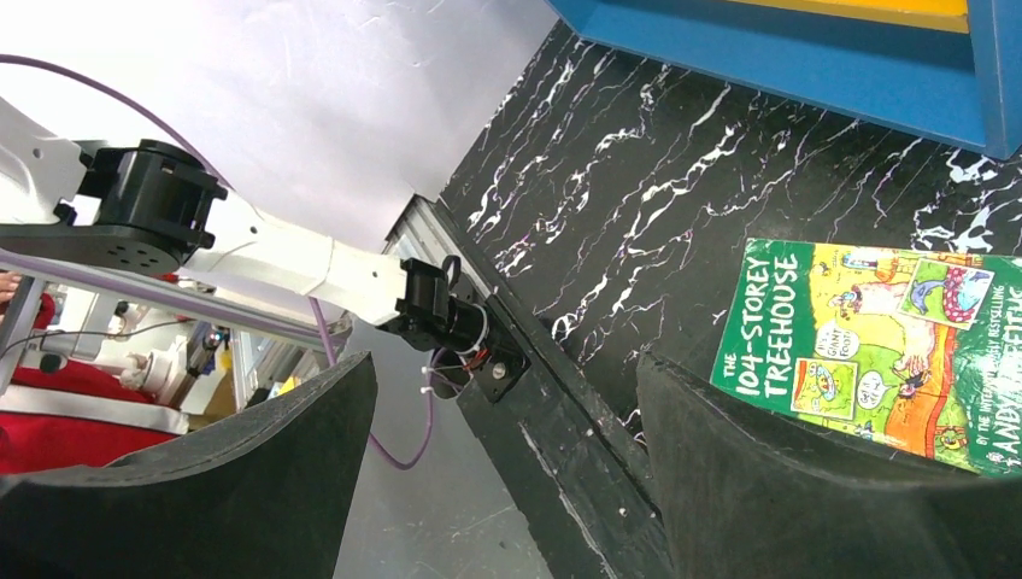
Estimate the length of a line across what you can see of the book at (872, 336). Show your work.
Actual size ~ 12.9 cm
Endpoints: (865, 437), (879, 249)
Size in the image = sqrt((879 - 865)**2 + (437 - 249)**2) = 189 px
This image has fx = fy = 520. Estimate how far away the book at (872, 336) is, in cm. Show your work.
Depth = focal length * actual size / size in the image = 520 * 12.9 / 189 = 35.5 cm
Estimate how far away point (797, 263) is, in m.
0.40
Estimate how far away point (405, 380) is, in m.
0.74
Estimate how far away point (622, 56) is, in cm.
64.5
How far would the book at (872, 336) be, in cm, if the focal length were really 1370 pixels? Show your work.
Depth = focal length * actual size / size in the image = 1370 * 12.9 / 189 = 93.5 cm
